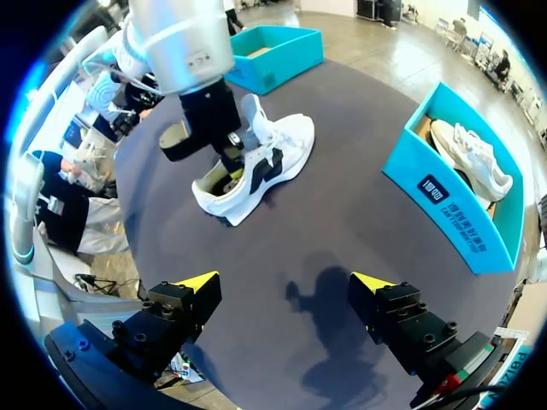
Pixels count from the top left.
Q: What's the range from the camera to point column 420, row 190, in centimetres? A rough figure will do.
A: 28 cm
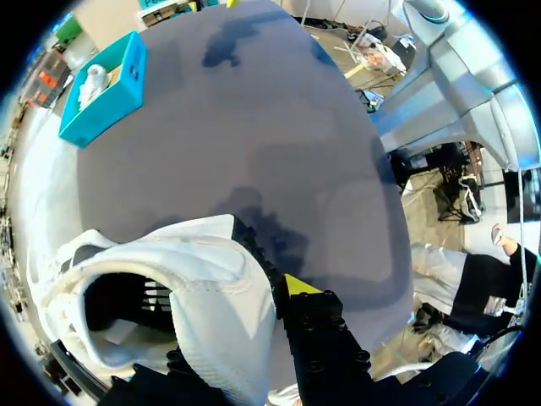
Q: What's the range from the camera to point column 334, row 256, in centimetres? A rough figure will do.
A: 40 cm
